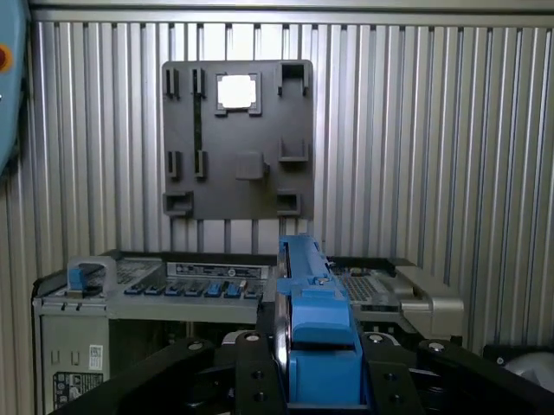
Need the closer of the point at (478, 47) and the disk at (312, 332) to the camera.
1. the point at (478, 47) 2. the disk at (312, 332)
2
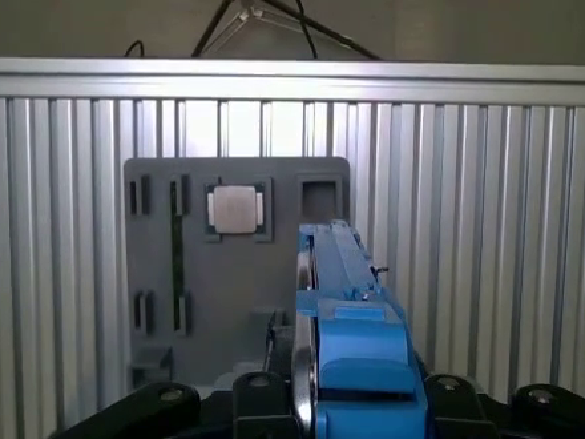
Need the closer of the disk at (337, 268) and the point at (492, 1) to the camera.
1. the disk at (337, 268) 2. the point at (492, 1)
1
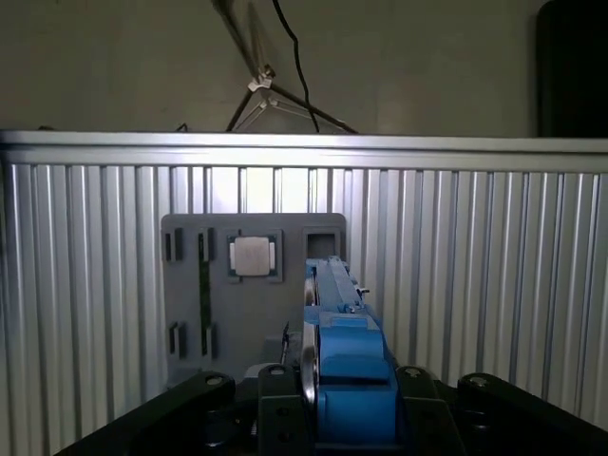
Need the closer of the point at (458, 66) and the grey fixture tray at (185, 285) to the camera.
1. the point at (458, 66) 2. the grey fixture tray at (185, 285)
2
